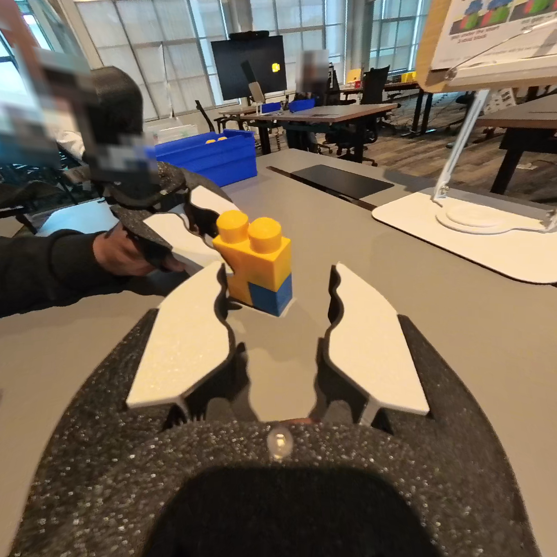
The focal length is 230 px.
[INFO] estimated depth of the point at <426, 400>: 2.4 inches
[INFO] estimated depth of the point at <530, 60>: 9.5 inches
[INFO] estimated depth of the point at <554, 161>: 94.3 inches
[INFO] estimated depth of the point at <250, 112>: 159.5 inches
